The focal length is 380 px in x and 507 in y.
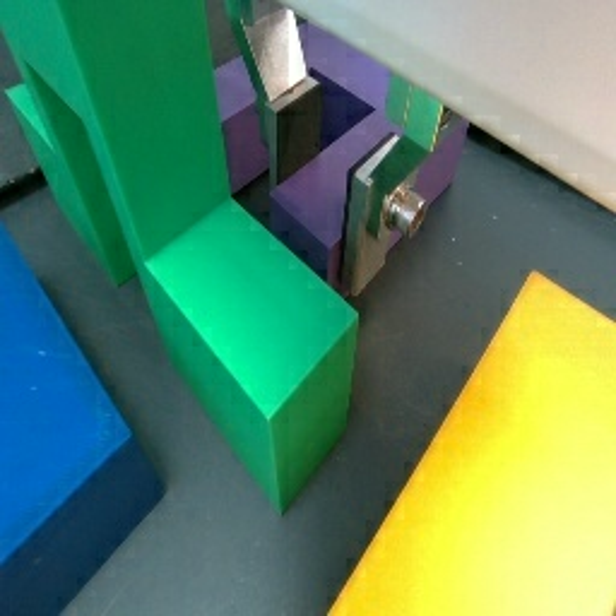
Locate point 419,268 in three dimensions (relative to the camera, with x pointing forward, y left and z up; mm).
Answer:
(163, -51, 14)

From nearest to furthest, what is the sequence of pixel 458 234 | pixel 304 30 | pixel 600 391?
pixel 600 391 < pixel 458 234 < pixel 304 30

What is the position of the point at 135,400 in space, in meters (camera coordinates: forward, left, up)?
(0.132, 0.058, -0.024)

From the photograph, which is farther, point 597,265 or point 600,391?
point 597,265

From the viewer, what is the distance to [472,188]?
190 millimetres

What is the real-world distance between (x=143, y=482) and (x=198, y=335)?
0.127 ft

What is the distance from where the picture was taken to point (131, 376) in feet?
0.448

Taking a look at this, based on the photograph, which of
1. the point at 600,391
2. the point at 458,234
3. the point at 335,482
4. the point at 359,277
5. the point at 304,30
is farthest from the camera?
the point at 304,30

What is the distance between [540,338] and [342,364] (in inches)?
2.03

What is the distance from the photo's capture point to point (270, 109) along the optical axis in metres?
0.140

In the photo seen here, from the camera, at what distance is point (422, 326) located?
0.147 meters

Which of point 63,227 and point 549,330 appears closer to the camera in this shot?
point 549,330

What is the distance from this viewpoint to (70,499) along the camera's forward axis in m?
0.086

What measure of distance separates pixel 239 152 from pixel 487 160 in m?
0.132

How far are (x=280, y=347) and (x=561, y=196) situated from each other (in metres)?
0.176

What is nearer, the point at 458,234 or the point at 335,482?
the point at 335,482

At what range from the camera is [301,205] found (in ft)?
0.495

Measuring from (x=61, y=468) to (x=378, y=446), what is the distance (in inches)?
3.51

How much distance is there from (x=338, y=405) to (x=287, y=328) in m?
0.028

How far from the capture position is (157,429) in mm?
126

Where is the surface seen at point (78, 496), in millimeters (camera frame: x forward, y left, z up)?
(88, 52, -33)

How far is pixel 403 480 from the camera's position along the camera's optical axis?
0.384 feet

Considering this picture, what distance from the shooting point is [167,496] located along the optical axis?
11.5 centimetres
